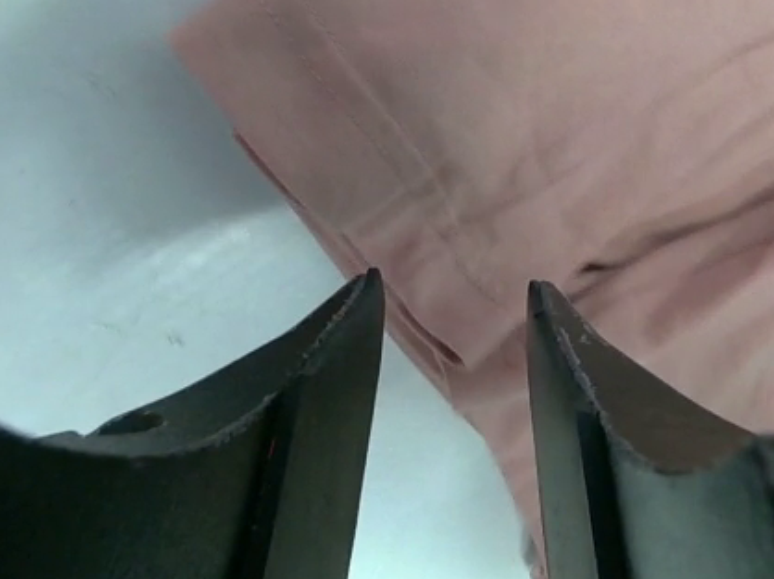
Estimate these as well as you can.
Taken left-right from the claw, the cloth at pixel <704, 50> is located 65 mm to the right.
The forward distance from the fingertips along the approach axis to the cloth at pixel <704, 50> is 76 mm.
